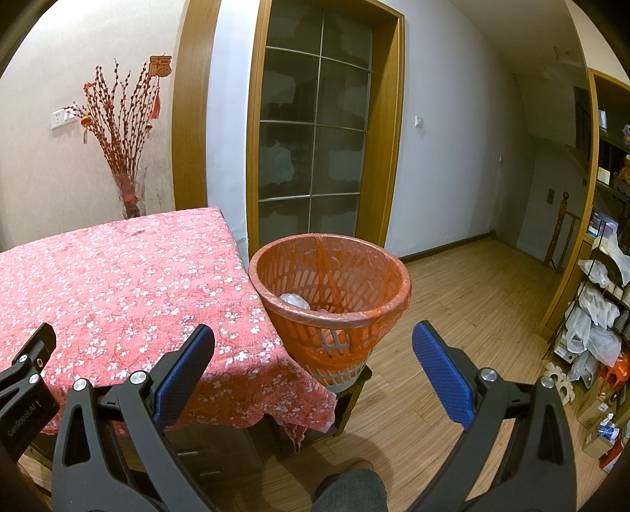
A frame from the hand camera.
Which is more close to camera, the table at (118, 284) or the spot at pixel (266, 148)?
the table at (118, 284)
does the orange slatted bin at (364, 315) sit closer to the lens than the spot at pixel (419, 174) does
yes
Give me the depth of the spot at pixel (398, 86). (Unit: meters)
about 1.278m
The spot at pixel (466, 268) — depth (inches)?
about 83.7in
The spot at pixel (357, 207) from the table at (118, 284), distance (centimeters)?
about 183.2cm
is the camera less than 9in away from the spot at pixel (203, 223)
no
